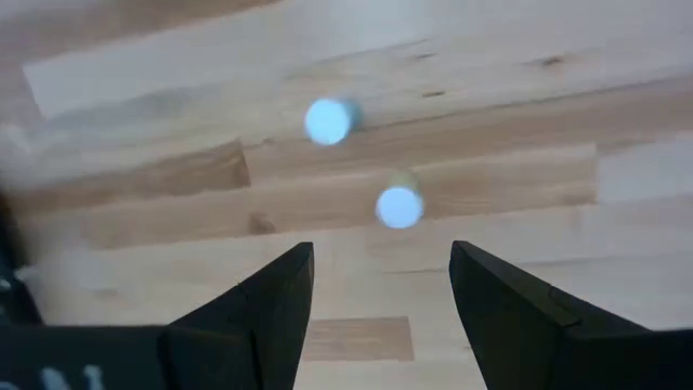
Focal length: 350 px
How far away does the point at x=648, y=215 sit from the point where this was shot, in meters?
About 0.245 m
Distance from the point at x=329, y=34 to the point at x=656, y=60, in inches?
About 8.3 in
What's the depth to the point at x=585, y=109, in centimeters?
About 23.2 cm
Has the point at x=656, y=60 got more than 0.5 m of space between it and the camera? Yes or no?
No
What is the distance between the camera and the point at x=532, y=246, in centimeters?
About 26.5 cm
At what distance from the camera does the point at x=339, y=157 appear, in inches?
About 10.7 in
